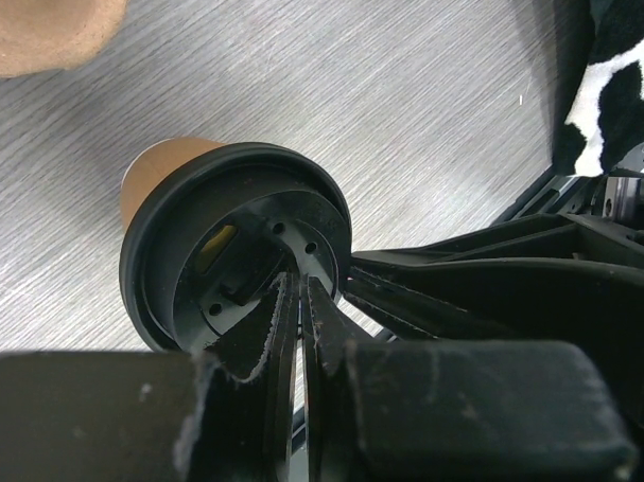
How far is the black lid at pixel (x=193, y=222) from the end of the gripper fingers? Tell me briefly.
From the fingertips, the distance to the black lid at pixel (x=193, y=222) comes to 4 centimeters.

